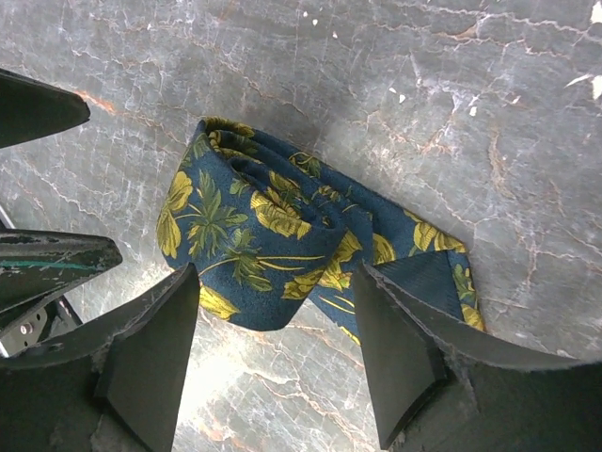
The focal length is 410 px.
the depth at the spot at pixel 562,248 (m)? Depth: 0.166 m.
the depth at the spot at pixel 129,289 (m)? Depth: 0.297 m.
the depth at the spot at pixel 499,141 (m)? Depth: 0.173 m.
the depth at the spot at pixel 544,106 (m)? Depth: 0.164 m.
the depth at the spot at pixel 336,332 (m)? Depth: 0.218 m.
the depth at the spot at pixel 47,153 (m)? Depth: 0.329 m.
